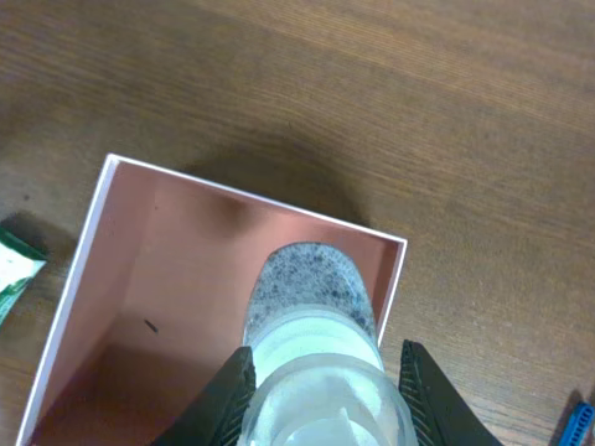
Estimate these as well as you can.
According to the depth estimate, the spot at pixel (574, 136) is 34.3 cm from the camera.
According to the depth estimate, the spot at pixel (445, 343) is 33.5 cm from the camera.
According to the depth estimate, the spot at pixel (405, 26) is 34.9 cm from the camera.
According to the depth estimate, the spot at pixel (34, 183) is 34.4 cm from the camera.
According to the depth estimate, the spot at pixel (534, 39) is 34.8 cm from the camera.
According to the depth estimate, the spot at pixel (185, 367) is 33.5 cm from the camera.
